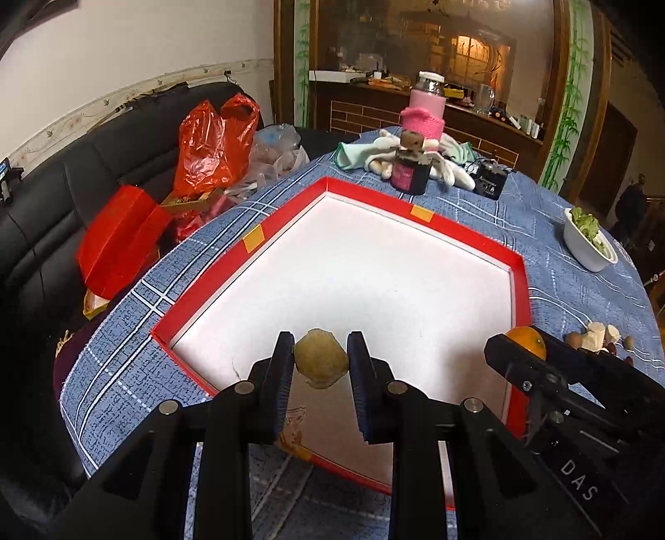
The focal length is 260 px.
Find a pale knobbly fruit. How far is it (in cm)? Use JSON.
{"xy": [322, 359], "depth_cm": 10.8}
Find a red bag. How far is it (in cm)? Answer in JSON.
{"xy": [215, 143], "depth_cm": 66.8}
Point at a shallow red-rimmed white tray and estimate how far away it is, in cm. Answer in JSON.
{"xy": [347, 257], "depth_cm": 24.2}
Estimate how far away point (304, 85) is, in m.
1.253
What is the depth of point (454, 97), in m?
0.870
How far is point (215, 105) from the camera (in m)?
0.952
